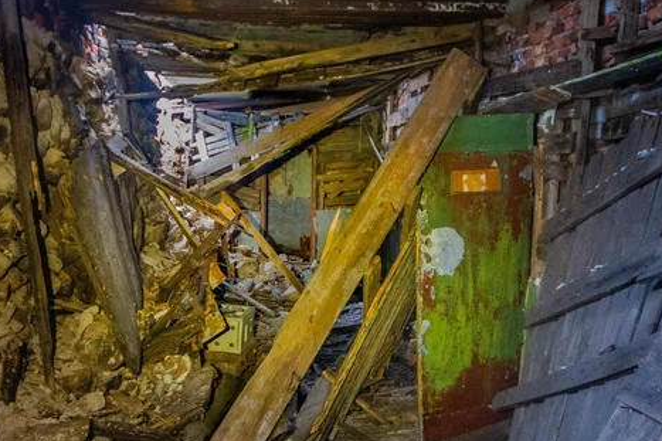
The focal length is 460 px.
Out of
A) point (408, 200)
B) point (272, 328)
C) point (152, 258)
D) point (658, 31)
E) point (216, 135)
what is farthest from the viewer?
point (216, 135)

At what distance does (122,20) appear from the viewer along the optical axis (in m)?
3.62

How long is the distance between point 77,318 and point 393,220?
2264 millimetres

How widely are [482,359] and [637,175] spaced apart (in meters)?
1.50

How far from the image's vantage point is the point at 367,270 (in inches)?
137

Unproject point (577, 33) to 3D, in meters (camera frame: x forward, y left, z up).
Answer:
(2.93, -1.51, 1.18)

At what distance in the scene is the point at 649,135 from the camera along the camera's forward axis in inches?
95.2

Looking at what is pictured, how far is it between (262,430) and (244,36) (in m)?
3.34

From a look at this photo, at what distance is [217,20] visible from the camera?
361 cm

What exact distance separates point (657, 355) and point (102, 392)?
3055 millimetres

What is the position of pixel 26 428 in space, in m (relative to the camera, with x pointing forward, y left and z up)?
(2.54, 1.76, -1.19)

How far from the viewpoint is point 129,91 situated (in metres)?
4.62

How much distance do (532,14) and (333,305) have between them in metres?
2.52

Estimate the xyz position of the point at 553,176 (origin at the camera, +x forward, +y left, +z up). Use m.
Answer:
(3.05, -1.39, 0.29)

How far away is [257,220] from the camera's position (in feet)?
28.6

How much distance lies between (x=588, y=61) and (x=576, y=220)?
36.7 inches

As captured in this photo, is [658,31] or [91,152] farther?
[91,152]

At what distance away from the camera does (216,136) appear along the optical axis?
823cm

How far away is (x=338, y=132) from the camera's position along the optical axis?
8.51 m

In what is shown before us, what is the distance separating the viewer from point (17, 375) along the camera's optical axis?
102 inches

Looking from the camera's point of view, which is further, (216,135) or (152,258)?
(216,135)

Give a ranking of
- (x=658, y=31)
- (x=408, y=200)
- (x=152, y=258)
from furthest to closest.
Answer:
1. (x=152, y=258)
2. (x=408, y=200)
3. (x=658, y=31)
